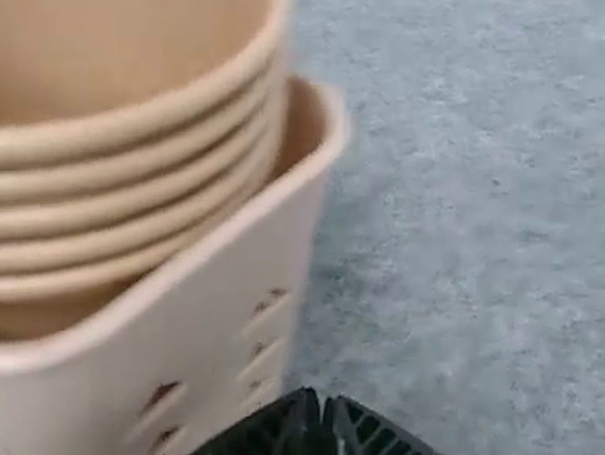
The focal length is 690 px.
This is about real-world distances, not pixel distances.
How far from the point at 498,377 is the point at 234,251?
7.96 inches

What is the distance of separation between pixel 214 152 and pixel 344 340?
20.0cm

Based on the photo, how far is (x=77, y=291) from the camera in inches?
3.42

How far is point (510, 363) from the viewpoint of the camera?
278 millimetres

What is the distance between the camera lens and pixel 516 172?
36.2 centimetres

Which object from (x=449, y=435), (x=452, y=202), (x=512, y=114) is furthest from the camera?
(x=512, y=114)

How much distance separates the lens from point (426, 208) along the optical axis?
0.336 metres

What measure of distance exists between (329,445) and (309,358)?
0.492 ft

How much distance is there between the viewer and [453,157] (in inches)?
14.36

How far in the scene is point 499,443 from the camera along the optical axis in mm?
252

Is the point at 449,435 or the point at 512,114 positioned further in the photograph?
the point at 512,114

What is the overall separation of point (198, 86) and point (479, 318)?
0.773ft

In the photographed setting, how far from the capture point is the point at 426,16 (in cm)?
45.9

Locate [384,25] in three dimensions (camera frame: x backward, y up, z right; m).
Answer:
(-0.445, 0.127, 0.052)

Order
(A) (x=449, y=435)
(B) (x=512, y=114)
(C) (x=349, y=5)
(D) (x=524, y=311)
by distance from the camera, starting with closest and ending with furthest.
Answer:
(A) (x=449, y=435)
(D) (x=524, y=311)
(B) (x=512, y=114)
(C) (x=349, y=5)

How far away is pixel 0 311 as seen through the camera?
0.286 ft

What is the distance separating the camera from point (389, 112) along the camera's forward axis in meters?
0.384

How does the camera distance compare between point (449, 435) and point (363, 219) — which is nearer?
point (449, 435)

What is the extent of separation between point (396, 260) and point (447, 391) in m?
0.069

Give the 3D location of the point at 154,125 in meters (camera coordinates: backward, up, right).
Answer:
(-0.077, 0.011, -0.016)

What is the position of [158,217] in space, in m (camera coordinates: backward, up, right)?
(-0.087, 0.001, -0.017)

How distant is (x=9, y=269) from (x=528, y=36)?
43.8cm

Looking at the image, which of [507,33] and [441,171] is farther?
[507,33]
